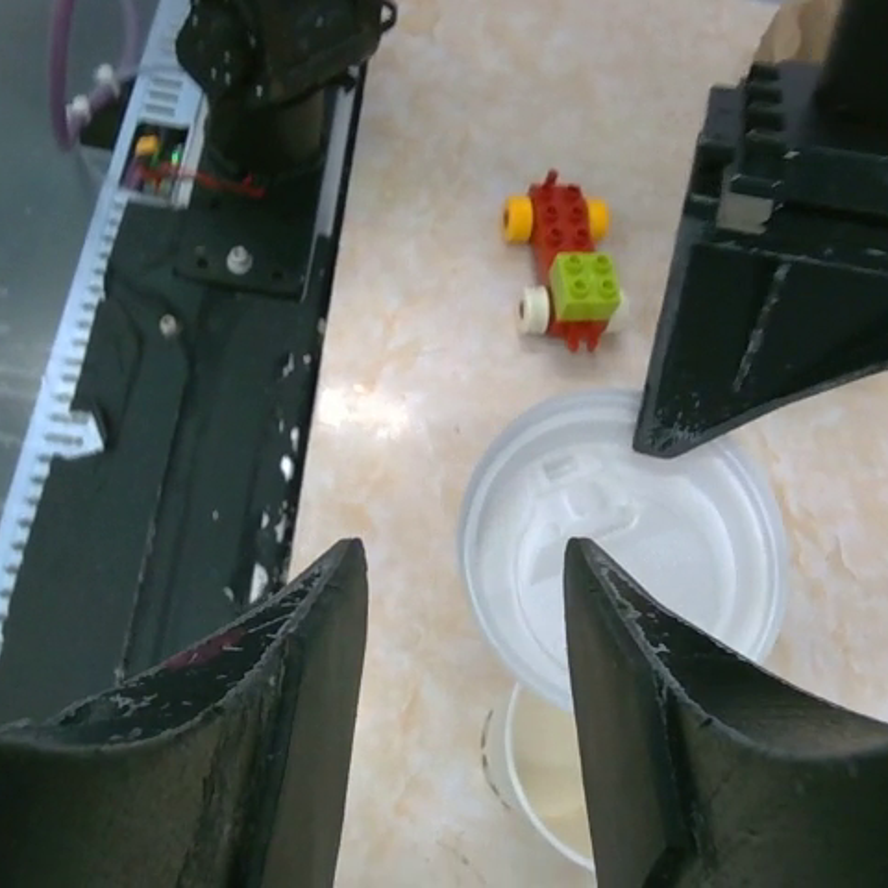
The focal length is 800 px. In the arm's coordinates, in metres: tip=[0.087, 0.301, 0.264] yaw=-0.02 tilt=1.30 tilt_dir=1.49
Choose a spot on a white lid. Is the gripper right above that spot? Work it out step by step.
White lid: pixel (679, 513)
Spot straight below the gripper: (350, 711)
Error right in the image ~ 0.075 m
Error up in the image ~ 0.037 m
Image right, in the arm's axes = (cos(yaw), sin(yaw)) = (cos(-0.02), sin(-0.02)) = (1.000, -0.020)
Image up, in the arm's axes = (-sin(yaw), cos(yaw)) = (0.020, 1.000)
Move = error right * image right + error up * image up = 0.075 * (1.000, -0.020) + 0.037 * (0.020, 1.000) = (0.076, 0.035) m
Goal = tip + move = (0.087, 0.301) + (0.076, 0.035) = (0.163, 0.336) m
Length of the move = sqrt(0.076**2 + 0.035**2) = 0.084 m
Lined up (within 0.02 m)? 0.084 >= 0.02, so no
